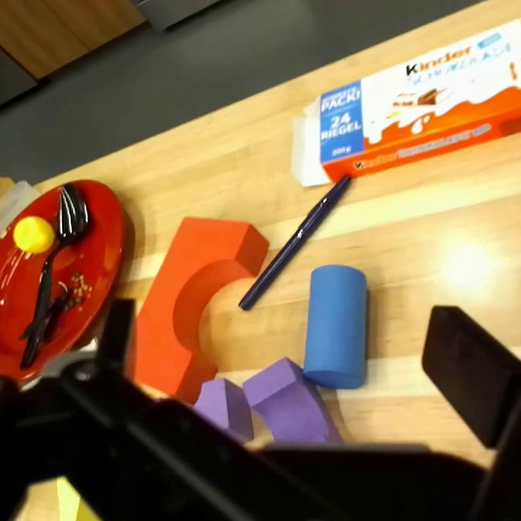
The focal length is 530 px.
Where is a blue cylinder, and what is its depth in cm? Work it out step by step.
Position in the image: (337, 313)
Opposite edges: (334, 388), (336, 265)
Apparent size = √((336 − 334)² + (388 − 265)²) = 123 px
Actual size ≈ 8.2 cm
Distance = focal length × actual size ÷ apparent size = 530 × 8.2 ÷ 123 = 35.3 cm
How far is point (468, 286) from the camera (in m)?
0.344
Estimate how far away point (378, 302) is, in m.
0.375
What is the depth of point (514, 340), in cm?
31.4
